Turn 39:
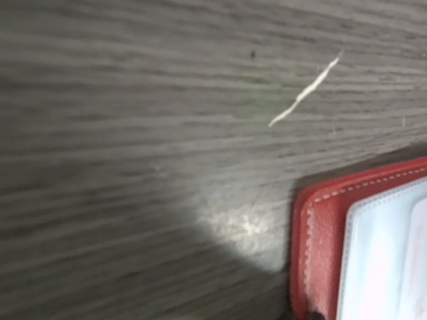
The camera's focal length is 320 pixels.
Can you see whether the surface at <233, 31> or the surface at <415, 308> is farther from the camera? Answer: the surface at <415, 308>
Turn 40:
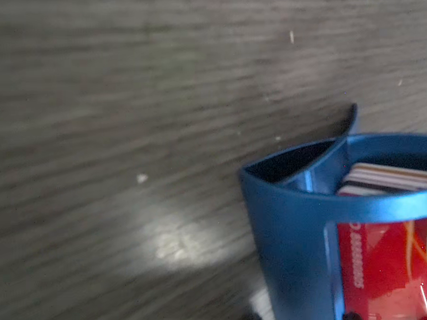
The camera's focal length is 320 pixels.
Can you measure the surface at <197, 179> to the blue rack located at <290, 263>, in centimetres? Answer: about 3.0 centimeters
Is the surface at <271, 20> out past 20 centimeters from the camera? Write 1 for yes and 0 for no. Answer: 0
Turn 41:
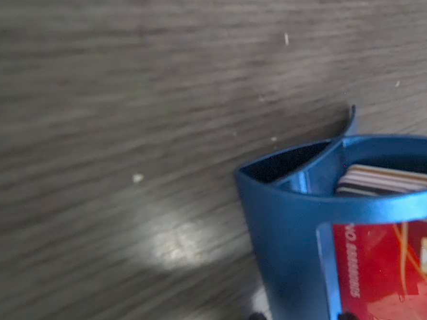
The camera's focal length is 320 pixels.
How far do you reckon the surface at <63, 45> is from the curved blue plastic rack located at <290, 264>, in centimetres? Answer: about 6.2 centimeters
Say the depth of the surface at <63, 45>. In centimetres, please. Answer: about 5.9 centimeters
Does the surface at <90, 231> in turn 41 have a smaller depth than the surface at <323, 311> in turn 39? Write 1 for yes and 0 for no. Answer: 1
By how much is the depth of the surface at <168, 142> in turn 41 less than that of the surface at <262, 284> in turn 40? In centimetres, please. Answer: 2.5 centimeters
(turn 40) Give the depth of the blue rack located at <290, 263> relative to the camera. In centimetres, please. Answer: about 7.8 centimeters
